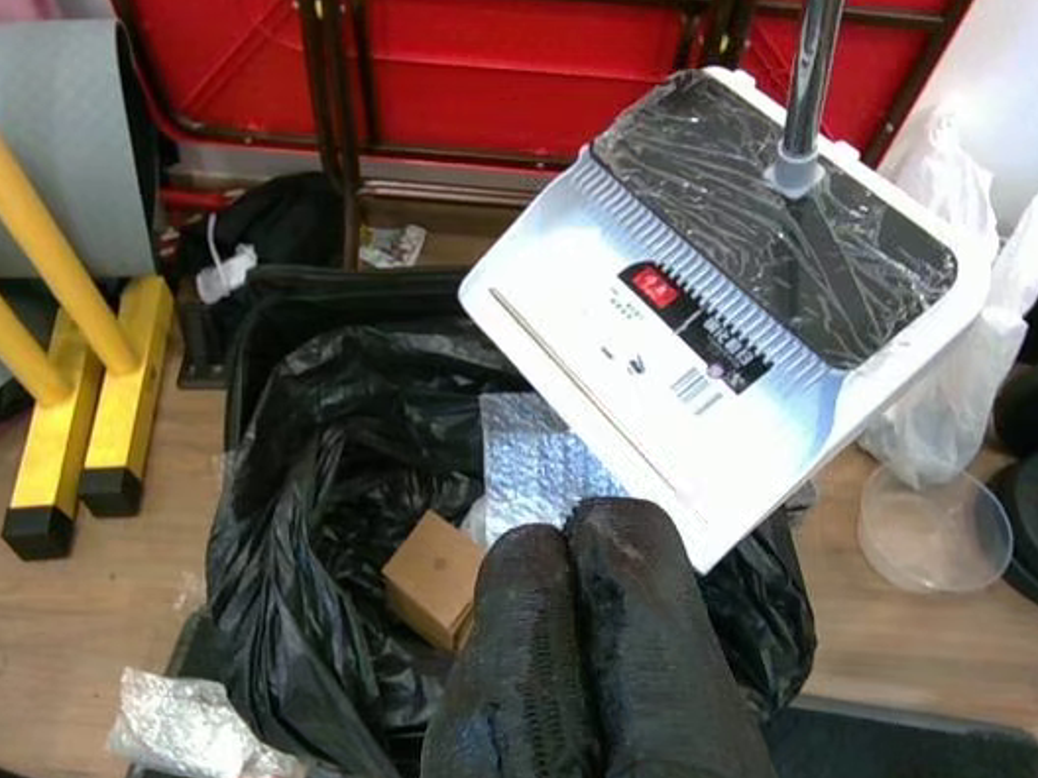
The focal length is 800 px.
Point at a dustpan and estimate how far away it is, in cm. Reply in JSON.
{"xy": [736, 319], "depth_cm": 52.8}
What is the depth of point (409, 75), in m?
0.891
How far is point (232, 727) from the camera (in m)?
0.794
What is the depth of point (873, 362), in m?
0.458
